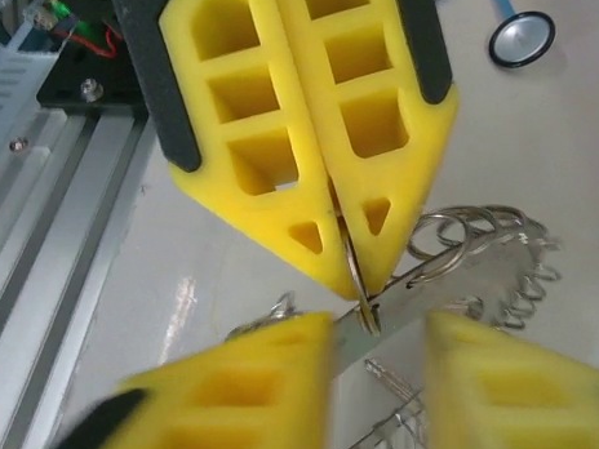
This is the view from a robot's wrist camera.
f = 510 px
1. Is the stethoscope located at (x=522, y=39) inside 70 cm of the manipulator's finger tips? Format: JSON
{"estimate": true}
